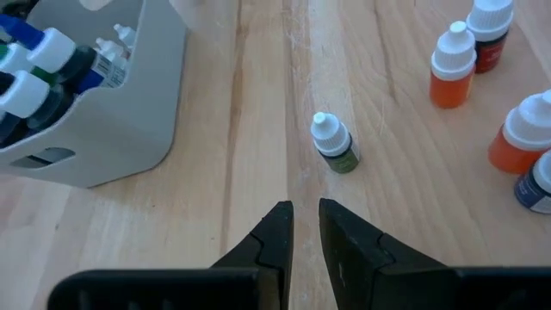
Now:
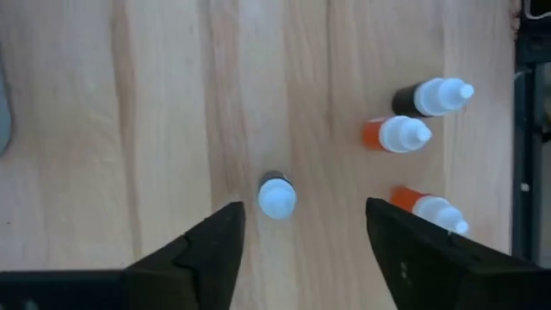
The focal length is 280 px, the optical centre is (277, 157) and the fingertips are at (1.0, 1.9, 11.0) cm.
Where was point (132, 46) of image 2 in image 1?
[243, 84]
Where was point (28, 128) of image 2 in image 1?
[178, 142]
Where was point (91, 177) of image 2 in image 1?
[203, 168]
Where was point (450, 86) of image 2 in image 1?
out of view
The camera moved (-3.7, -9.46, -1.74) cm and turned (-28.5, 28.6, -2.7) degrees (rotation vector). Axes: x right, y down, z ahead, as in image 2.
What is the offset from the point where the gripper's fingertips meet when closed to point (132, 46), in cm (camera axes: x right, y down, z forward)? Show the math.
In image 1: (243, 84)
Lens distortion: small
Without the rotation = (243, 84) rotated by (28.5, -28.6, 2.7) degrees = (33, -171)
Parallax in y = -171 - 46 = -217 px
Pixels from centre = -171 - 157 = -328 px
Depth = (focal length · move down - pixels from centre · move ahead) / parallax = (280 · (-9.46) - (-328) · (-1.74)) / (-217) = (-2648.8 - 570.72) / (-217) = -3219.52 / (-217) = 14.8 cm
Right of the camera ≈ -7.8 cm
Down from the camera ≈ -6.0 cm
Offset = (right, down, depth) - fingertips = (-7.8, -6.0, 14.8) - (1.0, 1.9, 11.0) = (-8.8, -7.9, 3.8) cm
Between the fingers? no
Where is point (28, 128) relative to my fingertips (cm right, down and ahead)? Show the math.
In image 1: (178, 142)
Lens distortion: small
Without the rotation = (178, 142) rotated by (28.5, -28.6, 2.7) degrees = (-90, -82)
Parallax in y = -82 - 128 = -210 px
Pixels from centre = -82 - 157 = -239 px
Depth = (focal length · move down - pixels from centre · move ahead) / parallax = (280 · (-9.46) - (-239) · (-1.74)) / (-210) = (-2648.8 - 415.86) / (-210) = -3064.66 / (-210) = 14.6 cm
Right of the camera ≈ -13.2 cm
Down from the camera ≈ -1.5 cm
Offset = (right, down, depth) - fingertips = (-13.2, -1.5, 14.6) - (1.0, 1.9, 11.0) = (-14.2, -3.4, 3.6) cm
Between the fingers? no
